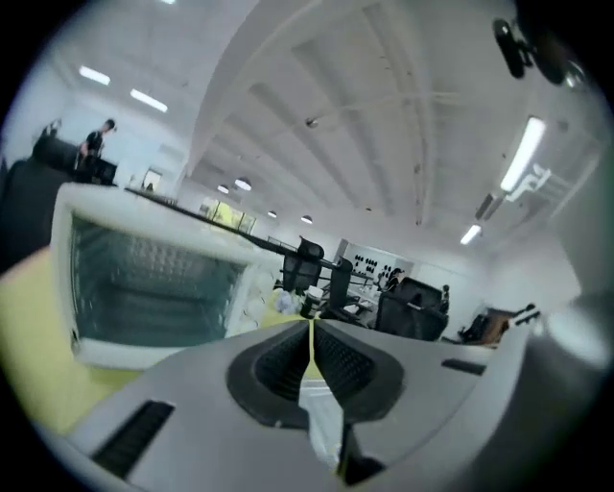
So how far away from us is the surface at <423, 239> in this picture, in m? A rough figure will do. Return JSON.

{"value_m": 4.24}

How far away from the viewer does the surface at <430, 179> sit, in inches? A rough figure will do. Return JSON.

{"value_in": 93}

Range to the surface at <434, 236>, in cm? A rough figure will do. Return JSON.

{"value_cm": 401}

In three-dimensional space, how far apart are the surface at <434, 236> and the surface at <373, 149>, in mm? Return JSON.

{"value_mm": 3596}

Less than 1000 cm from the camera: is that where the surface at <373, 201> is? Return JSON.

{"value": true}

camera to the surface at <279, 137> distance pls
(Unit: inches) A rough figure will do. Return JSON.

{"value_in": 125}

